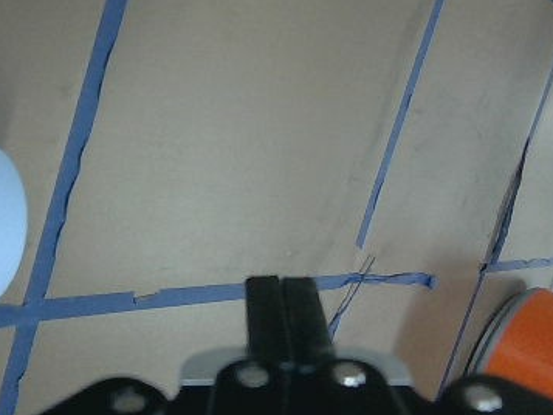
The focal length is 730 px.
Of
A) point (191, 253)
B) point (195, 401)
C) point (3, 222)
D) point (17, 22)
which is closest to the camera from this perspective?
point (195, 401)

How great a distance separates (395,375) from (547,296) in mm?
686

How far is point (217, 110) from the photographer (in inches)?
13.10

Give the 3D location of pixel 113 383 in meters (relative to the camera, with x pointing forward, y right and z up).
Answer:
(0.115, -0.025, -0.027)

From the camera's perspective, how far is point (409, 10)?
1.398ft

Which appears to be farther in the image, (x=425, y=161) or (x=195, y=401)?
(x=425, y=161)

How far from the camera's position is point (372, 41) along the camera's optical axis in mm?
409

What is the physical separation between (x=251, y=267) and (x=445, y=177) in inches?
8.23

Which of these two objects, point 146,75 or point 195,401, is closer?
point 195,401

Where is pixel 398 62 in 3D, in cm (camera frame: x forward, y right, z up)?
(44.0, 7.4, 8.8)

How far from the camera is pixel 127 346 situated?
345 mm

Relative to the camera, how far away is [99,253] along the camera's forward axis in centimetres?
30.9

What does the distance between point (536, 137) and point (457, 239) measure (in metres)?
0.13

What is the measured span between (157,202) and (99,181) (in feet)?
0.12

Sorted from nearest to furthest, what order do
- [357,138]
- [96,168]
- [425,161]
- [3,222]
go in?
[3,222] < [96,168] < [357,138] < [425,161]

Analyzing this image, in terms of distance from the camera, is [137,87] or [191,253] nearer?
[137,87]

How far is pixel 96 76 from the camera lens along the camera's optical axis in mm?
274

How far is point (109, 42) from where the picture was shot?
0.27 metres

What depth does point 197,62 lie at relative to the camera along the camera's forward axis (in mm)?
311

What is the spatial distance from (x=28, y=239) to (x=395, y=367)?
19.0 cm

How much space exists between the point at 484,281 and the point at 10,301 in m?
0.50

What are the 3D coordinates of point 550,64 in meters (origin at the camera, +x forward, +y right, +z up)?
(0.626, 0.234, 0.123)

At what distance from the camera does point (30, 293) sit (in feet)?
0.94
